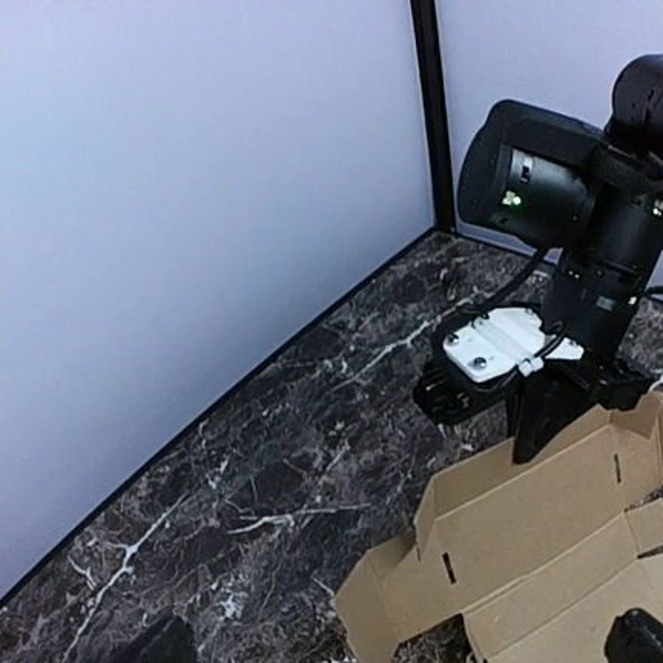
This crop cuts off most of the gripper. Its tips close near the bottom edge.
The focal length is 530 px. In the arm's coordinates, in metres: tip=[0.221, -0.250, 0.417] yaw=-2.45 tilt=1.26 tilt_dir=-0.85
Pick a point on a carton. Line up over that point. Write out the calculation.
Carton: at (537, 548)
Spot straight below the gripper: below the picture
Error right in the picture ≈ 0.077 m
Error up in the picture ≈ 0.170 m
Picture right, in the arm's axes = (cos(yaw), sin(yaw)) = (cos(-2.45), sin(-2.45)) = (-0.770, -0.638)
Picture up, in the arm's axes = (-sin(yaw), cos(yaw)) = (0.638, -0.770)
Move = error right × picture right + error up × picture up = 0.077 × (-0.770, -0.638) + 0.170 × (0.638, -0.770) = (0.049, -0.180) m
New position = tip + move = (0.221, -0.250) + (0.049, -0.180) = (0.270, -0.430) m
Length of the move = √(0.049² + (-0.180)²) = 0.187 m
Lined up to begin with (within 0.02 m)? 0.187 ≥ 0.02, so no
